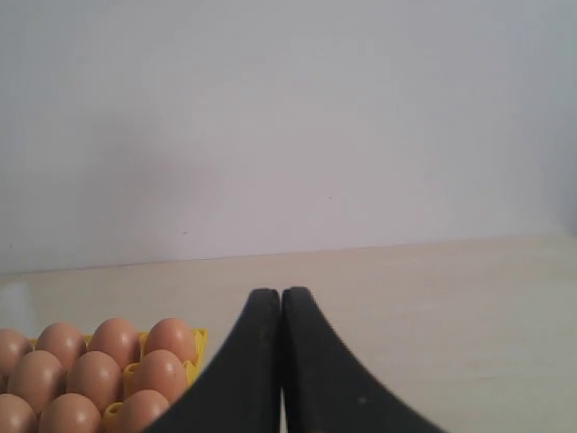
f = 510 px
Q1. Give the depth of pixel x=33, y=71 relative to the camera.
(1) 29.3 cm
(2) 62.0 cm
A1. 2

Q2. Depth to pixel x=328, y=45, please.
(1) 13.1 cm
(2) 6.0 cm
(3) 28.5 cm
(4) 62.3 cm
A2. 4

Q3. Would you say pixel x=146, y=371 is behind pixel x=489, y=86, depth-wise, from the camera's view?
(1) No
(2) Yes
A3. 1

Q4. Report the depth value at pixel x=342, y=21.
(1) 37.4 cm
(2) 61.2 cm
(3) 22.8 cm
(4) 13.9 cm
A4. 2

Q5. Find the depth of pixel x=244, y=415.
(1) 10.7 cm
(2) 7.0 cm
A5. 2

